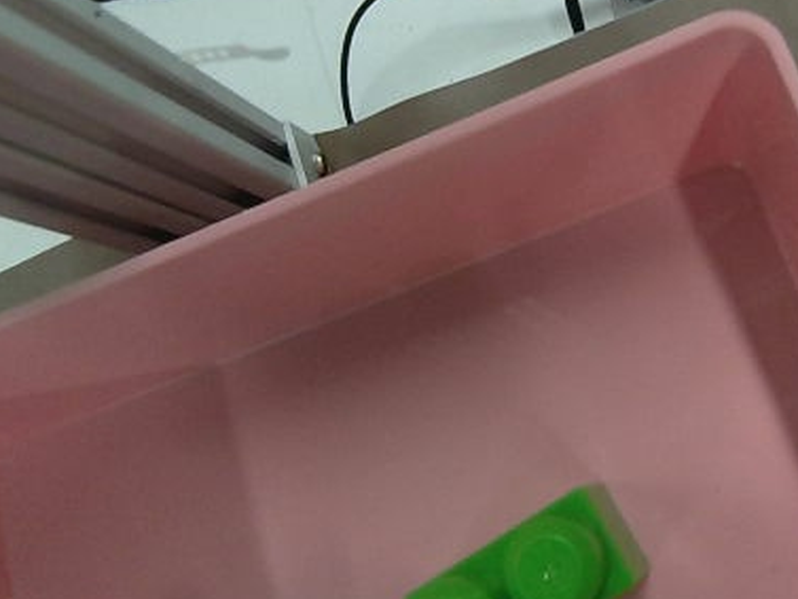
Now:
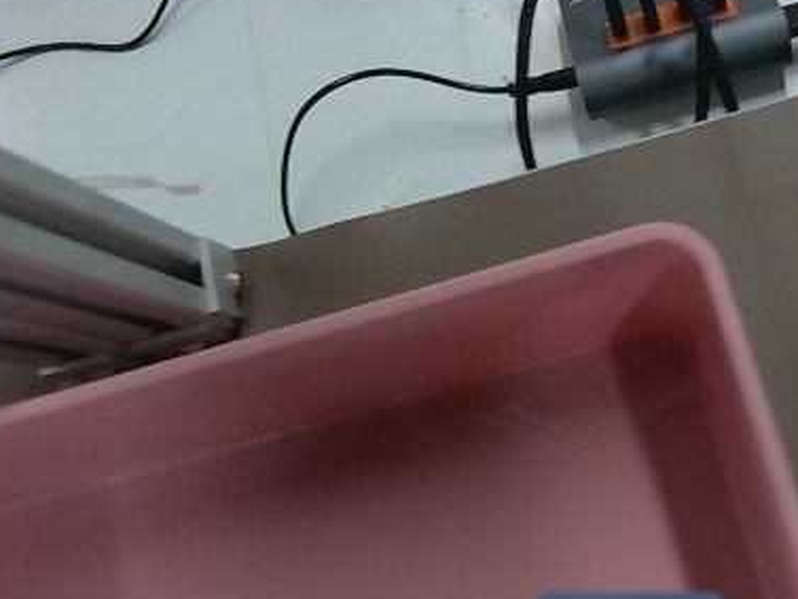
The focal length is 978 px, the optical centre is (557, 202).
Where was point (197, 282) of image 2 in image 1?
[286, 160]
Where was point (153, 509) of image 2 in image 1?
[266, 379]
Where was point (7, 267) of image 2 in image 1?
[126, 124]
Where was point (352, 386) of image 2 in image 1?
[442, 231]
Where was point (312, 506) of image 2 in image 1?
[413, 360]
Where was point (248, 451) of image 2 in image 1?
[348, 318]
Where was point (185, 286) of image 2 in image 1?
[276, 162]
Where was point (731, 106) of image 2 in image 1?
out of view
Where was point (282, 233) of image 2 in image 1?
hidden
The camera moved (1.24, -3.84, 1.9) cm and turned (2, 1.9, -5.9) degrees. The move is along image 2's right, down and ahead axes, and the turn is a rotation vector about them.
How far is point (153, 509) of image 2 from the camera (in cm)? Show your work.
Match in image 1: (266, 379)
Lens distortion: small
With the camera's turn undone = (266, 379) rotated by (-2, -1.9, 5.9) degrees = (210, 383)
Shift in y = 383 - 509 = -126 px
Pixels from centre = 383 - 202 = 181 px
Depth = (focal length * move down - pixels from centre * move ahead) / shift = (978 * (-3.84) - 181 * 1.9) / (-126) = (-3755.52 - 343.9) / (-126) = -4099.42 / (-126) = 32.5 cm
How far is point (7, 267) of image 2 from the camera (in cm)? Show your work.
Match in image 1: (126, 124)
Lens distortion: small
With the camera's turn undone = (126, 124) rotated by (-2, -1.9, 5.9) degrees = (97, 111)
Shift in y = 111 - 267 = -156 px
Pixels from centre = 111 - 202 = -91 px
Depth = (focal length * move down - pixels from centre * move ahead) / shift = (978 * (-3.84) - (-91) * 1.9) / (-156) = (-3755.52 - (-172.9)) / (-156) = -3582.62 / (-156) = 23.0 cm
